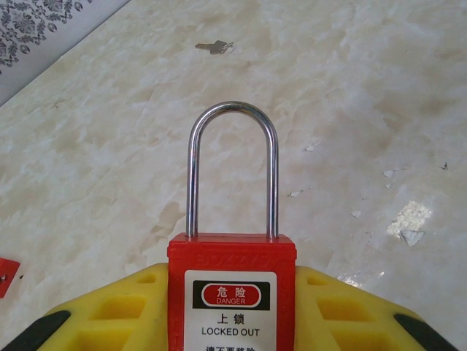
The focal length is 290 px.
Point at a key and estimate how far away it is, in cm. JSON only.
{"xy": [214, 47], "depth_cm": 40.4}
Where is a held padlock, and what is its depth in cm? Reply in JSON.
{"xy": [232, 270], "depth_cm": 8.6}
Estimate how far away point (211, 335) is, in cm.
8.4
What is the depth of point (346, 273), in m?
0.223
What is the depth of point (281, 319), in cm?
8.3
